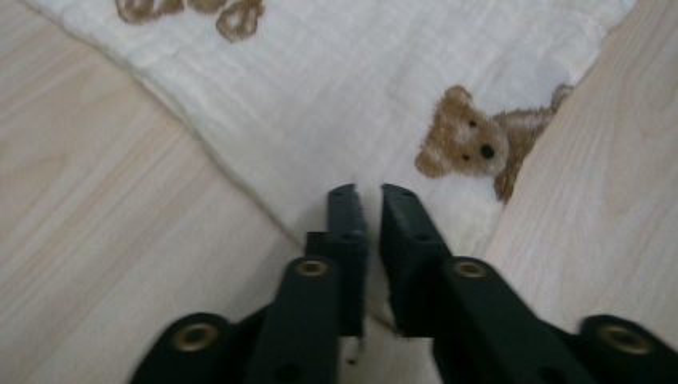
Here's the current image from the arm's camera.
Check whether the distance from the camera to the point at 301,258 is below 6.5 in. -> yes
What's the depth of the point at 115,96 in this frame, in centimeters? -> around 13.3 cm
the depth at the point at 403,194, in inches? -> around 3.8 in
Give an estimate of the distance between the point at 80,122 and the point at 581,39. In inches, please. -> around 8.0 in
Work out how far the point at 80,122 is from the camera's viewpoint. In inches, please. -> around 5.1 in
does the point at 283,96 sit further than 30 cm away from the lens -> no
